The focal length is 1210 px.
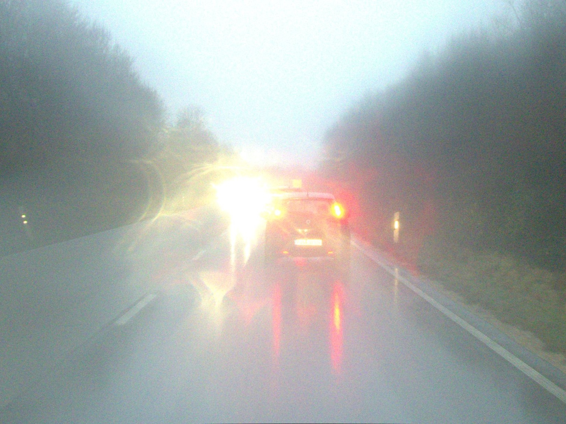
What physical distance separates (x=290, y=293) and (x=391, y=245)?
9.32 m

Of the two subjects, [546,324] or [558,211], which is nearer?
[546,324]

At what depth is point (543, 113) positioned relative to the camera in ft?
97.0

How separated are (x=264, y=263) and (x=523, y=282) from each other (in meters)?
5.61

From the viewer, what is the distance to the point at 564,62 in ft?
151

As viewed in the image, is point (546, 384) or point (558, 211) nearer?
point (546, 384)

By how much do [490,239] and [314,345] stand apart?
54.5ft

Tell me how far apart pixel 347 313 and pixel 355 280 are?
2.17ft

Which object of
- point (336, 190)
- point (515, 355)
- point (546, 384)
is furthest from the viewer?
point (336, 190)

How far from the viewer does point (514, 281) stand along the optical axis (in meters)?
18.6

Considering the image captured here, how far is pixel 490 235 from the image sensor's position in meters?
38.0

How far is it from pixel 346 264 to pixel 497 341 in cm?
1009

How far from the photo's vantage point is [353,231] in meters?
22.4

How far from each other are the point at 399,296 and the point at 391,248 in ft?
4.05

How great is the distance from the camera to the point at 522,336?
12.7m

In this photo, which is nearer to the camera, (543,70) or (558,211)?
(558,211)

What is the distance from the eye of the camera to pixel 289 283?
22460 millimetres

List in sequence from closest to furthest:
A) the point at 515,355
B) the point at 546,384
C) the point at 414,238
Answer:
1. the point at 546,384
2. the point at 515,355
3. the point at 414,238

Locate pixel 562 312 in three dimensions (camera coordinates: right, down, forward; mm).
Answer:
(3304, 1178, 14296)

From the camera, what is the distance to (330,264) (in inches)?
881

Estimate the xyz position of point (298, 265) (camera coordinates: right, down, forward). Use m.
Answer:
(0.28, 0.97, 22.42)

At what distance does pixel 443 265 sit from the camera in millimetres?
23283

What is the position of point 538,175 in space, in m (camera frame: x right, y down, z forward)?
(7.28, -1.03, 34.42)
